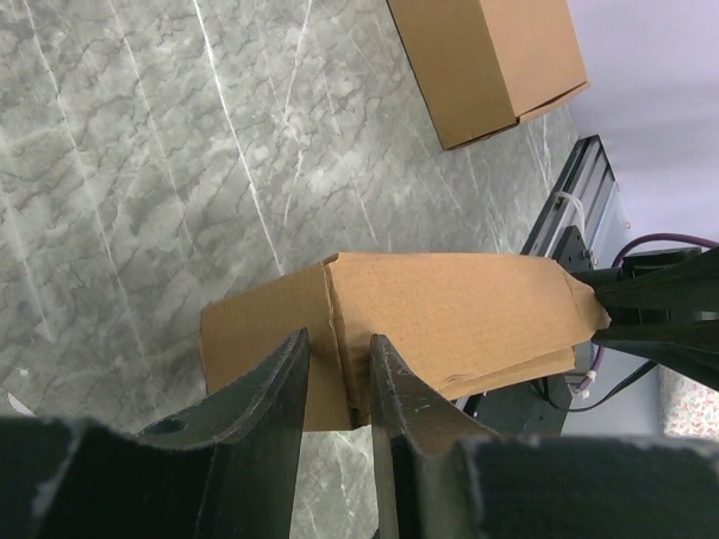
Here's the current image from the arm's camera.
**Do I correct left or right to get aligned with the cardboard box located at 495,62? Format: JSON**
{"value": "right"}

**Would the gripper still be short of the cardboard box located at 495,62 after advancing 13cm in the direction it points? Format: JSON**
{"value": true}

